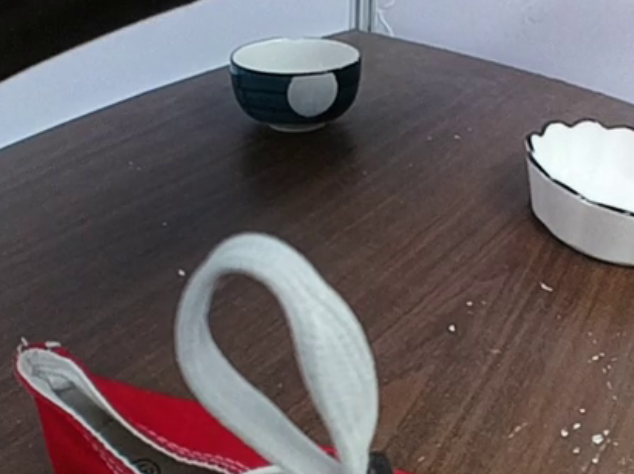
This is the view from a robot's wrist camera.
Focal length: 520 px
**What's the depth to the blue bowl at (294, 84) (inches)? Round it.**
15 inches

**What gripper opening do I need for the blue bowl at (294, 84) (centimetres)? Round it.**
10 centimetres

